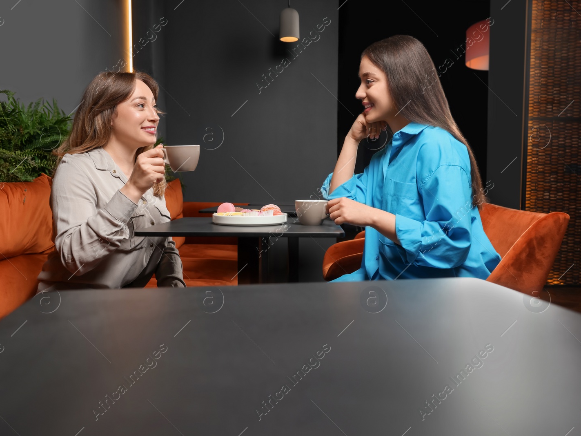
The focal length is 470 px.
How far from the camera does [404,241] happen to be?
1227mm

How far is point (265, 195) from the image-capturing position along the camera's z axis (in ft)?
17.0

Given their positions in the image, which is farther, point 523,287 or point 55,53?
point 55,53

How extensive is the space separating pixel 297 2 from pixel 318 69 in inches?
29.8

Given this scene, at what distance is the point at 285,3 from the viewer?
500cm

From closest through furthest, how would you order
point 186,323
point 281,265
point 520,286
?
1. point 186,323
2. point 520,286
3. point 281,265

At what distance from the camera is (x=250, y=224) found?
1385 mm

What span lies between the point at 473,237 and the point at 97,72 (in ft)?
9.99

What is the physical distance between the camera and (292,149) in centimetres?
512

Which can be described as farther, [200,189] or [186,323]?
[200,189]

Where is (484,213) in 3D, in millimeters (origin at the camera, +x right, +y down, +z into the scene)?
(659, -17, 1581)

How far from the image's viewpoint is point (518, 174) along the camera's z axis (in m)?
3.60

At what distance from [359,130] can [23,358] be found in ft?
4.90

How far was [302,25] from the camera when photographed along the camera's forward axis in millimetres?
5082

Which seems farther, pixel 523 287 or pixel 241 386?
pixel 523 287

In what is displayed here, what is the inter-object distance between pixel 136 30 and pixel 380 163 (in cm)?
347

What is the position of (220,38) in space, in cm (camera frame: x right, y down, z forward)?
(-74, -191, 497)

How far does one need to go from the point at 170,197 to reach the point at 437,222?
2.70 m

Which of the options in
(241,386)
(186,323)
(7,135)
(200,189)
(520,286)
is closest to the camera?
(241,386)

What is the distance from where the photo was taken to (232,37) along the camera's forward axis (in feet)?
16.3

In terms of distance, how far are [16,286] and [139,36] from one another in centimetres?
338

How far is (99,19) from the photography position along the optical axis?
3458mm

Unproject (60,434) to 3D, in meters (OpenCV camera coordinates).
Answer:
(-0.15, 0.14, 0.31)
